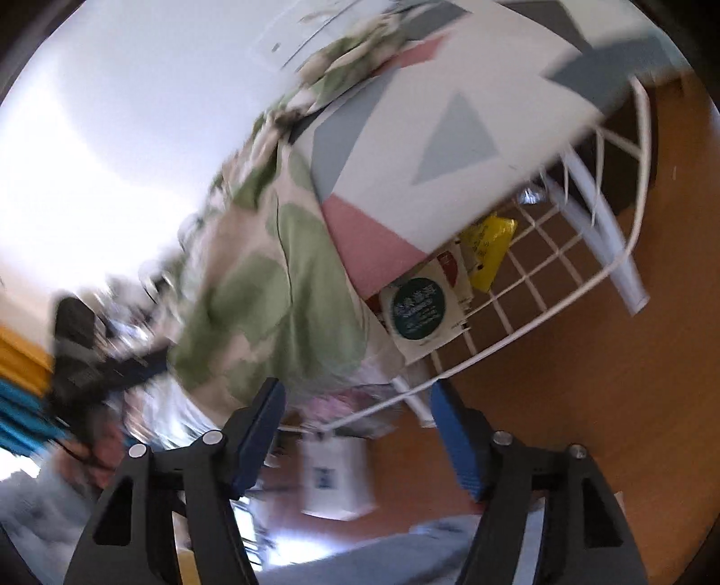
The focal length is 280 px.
checking depth order, the spot at (x=393, y=436) or the spot at (x=421, y=166) nearer the camera? Tell me briefly.

It's the spot at (x=421, y=166).

The spot at (x=373, y=515): less than 1600 mm from camera? (Y/N)

Y

Estimate how far from the lens the spot at (x=200, y=458) is. Give it in mm. Tell me briefly.

Looks like 63 mm.

How far back from the lens is the wooden floor at pixel (x=585, y=382)? Give it in mm. Tell me briefly.

It's about 524 mm away.

Tell me the distance from the viewpoint to the spot at (x=384, y=186). Give it in mm. Tell me briefly.

The camera is 159 mm from the spot at (x=384, y=186).

Relative to the camera, is the spot at (x=383, y=91) nearer than the spot at (x=413, y=130)? (Y/N)

N

Any idea how far the spot at (x=373, y=515) is from the wooden floor at pixel (x=585, y=382)? Give it in mm. Tell me briefly.

841 mm

